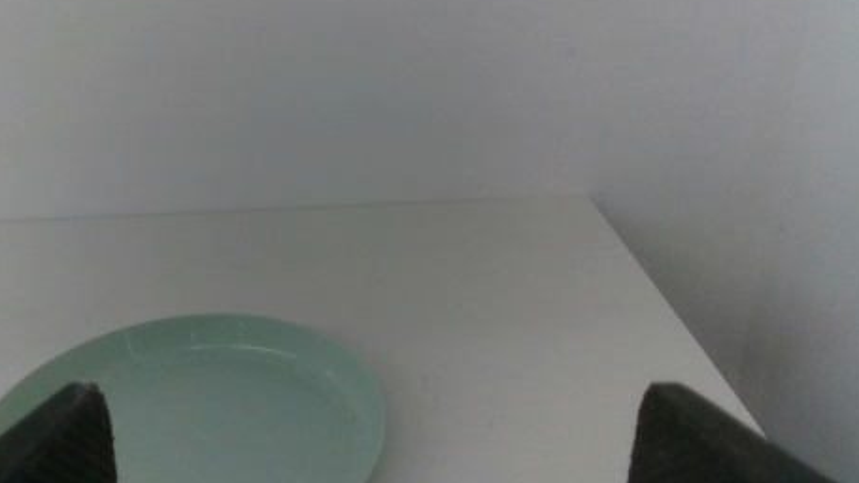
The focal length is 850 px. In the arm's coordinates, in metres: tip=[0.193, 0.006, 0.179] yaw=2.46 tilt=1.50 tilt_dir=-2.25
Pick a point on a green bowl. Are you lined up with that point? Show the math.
Green bowl: pixel (202, 436)
Going straight down, the gripper lands: below the picture
Error right in the picture ≈ -0.069 m
Error up in the picture ≈ 0.235 m
Picture right, in the arm's axes = (cos(yaw), sin(yaw)) = (cos(2.46), sin(2.46)) = (-0.777, 0.630)
Picture up, in the arm's axes = (-sin(yaw), cos(yaw)) = (-0.630, -0.777)
Move = error right × picture right + error up × picture up = -0.069 × (-0.777, 0.630) + 0.235 × (-0.630, -0.777) = (-0.094, -0.226) m
Target = tip + move = (0.193, 0.006) + (-0.094, -0.226) = (0.099, -0.220) m
Length of the move = √((-0.094)² + (-0.226)²) = 0.245 m
Lined up (within 0.02 m)? 0.245 ≥ 0.02, so no
